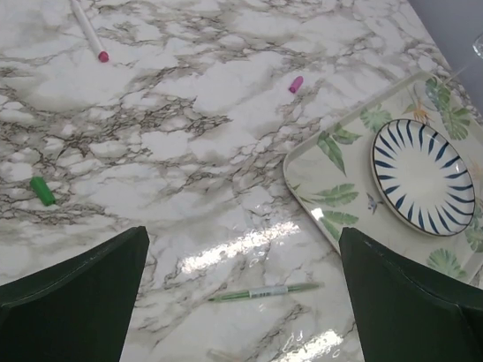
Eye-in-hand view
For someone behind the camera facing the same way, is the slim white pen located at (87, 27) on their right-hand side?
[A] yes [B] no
B
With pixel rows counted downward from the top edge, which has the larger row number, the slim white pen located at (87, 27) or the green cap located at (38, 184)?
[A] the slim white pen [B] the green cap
B
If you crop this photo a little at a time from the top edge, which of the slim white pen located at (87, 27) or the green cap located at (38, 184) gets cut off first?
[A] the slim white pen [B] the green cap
A
